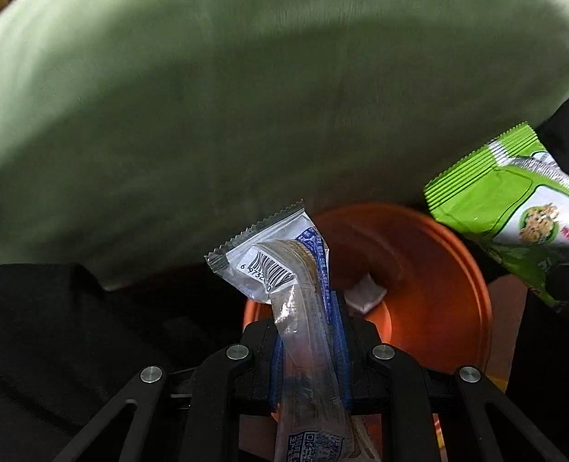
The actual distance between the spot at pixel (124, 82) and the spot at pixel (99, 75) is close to twelve millimetres.
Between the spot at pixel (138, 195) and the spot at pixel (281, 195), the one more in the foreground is the spot at pixel (138, 195).
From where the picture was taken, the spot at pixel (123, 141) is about one hundred nine millimetres away.
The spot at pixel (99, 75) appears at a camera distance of seventy-eight millimetres.
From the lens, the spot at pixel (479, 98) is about one hundred forty-four millimetres away.
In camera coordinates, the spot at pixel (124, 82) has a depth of eighty-five millimetres.
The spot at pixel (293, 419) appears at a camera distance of sixty-nine millimetres.
